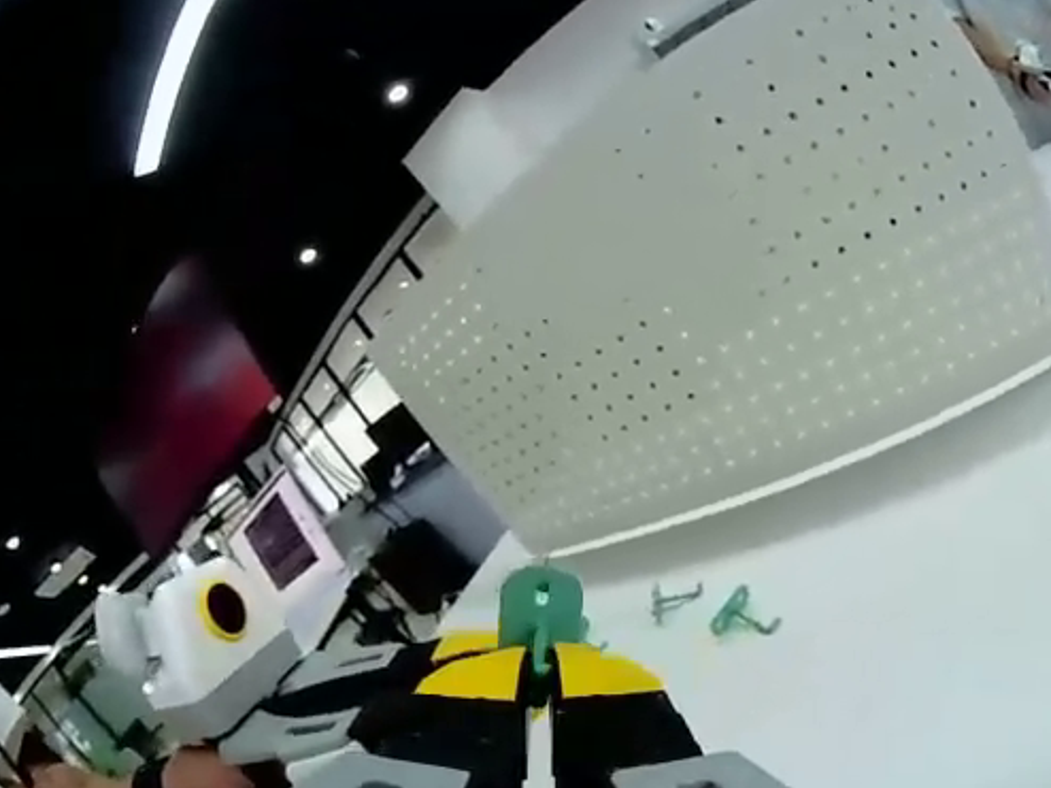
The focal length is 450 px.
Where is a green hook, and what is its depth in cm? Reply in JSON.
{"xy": [541, 605], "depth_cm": 12.8}
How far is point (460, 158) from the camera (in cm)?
247.6
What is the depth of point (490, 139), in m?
2.34
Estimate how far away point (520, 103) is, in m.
2.35
